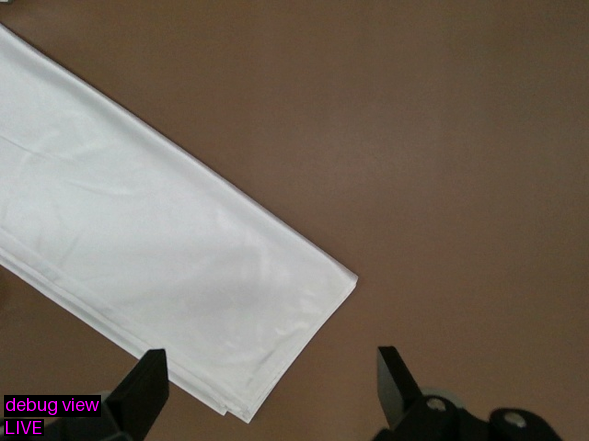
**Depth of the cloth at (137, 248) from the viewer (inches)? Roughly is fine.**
25

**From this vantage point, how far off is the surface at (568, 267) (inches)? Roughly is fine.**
25

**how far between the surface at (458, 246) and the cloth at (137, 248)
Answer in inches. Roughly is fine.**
23

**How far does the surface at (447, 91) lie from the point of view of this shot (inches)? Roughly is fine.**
24

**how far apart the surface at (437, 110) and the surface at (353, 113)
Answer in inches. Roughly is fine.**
6

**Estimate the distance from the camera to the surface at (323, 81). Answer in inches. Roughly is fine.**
24

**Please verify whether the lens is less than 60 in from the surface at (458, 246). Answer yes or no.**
yes

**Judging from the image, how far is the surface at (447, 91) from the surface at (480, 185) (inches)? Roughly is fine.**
7

